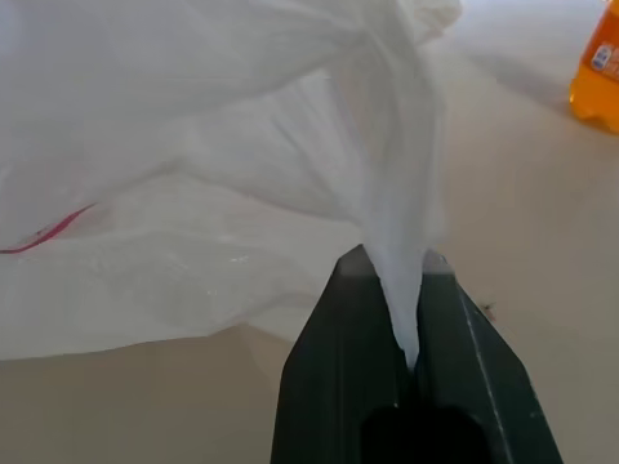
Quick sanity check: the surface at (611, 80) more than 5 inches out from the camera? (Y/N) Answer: Y
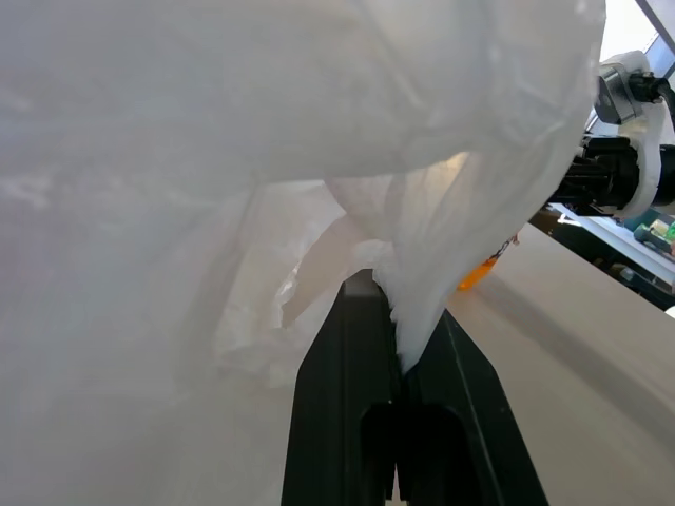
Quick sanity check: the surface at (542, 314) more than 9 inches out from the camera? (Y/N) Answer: Y
